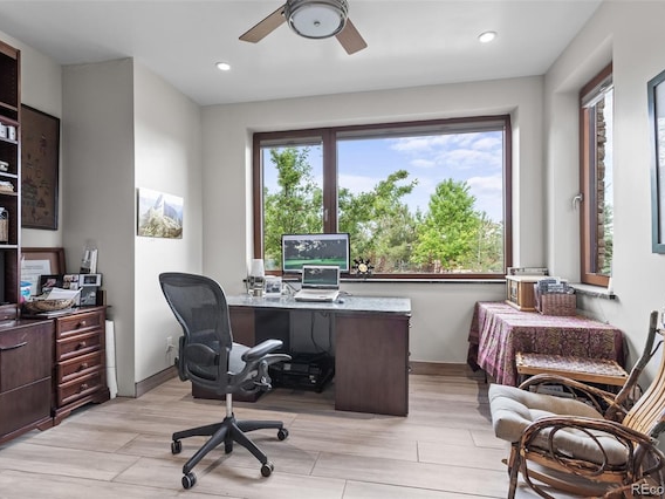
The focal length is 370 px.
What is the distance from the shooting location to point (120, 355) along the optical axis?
120 inches

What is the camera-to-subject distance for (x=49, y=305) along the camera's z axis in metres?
2.54

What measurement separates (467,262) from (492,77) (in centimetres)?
177

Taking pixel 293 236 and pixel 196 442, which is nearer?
pixel 196 442

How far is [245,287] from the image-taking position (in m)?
4.02

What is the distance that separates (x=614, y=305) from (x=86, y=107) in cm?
427

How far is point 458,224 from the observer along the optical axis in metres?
3.73

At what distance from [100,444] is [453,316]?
9.80 feet

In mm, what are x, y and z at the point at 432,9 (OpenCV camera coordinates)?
(674, -1612, 2469)

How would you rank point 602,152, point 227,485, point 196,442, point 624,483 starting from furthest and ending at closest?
point 602,152
point 196,442
point 227,485
point 624,483

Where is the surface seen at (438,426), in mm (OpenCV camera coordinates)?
(715, 1197, 2473)

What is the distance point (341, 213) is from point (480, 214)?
143 centimetres

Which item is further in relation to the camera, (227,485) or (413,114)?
(413,114)

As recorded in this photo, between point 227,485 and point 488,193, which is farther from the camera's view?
point 488,193

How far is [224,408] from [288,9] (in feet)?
8.96

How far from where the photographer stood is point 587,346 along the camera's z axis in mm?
2326

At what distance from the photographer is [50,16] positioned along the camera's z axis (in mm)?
2510

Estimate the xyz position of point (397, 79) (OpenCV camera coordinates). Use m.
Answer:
(0.61, -1.61, 3.46)

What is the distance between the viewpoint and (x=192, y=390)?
10.1 ft

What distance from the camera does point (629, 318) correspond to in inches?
86.4

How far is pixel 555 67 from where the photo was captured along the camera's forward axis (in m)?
3.14

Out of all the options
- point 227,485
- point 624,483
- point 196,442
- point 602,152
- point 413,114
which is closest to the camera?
point 624,483

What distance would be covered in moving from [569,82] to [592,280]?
1.61 metres
